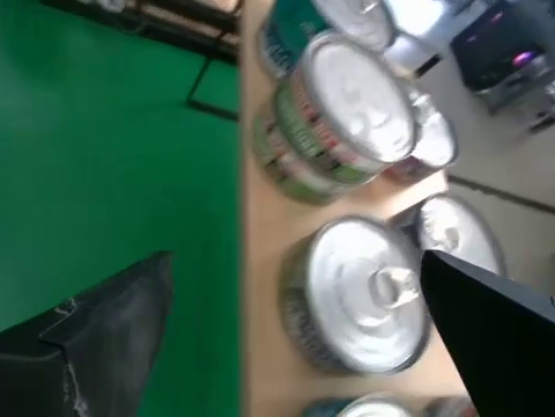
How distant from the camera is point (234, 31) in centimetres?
47.5

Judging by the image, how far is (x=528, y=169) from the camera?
2.698 m

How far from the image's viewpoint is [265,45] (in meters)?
0.268

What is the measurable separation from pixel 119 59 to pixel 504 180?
2625 mm

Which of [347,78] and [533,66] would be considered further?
[533,66]

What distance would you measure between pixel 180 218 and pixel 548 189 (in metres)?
3.137

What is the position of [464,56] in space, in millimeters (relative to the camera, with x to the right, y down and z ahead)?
(1401, -1141, 2821)

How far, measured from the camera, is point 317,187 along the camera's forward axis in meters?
0.223

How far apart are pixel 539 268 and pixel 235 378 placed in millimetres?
2560

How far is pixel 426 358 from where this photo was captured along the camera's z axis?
242 mm

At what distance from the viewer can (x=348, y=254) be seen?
7.99 inches

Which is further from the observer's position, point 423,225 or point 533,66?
point 533,66

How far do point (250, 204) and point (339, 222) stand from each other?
5.3 centimetres

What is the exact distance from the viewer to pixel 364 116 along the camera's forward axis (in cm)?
20.2

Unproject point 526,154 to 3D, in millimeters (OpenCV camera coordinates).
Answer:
(1836, -396, 2778)

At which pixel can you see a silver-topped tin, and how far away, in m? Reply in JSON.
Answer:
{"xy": [359, 294], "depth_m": 0.195}

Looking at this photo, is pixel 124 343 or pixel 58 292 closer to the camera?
pixel 124 343

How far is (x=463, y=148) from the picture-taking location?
7.684 ft
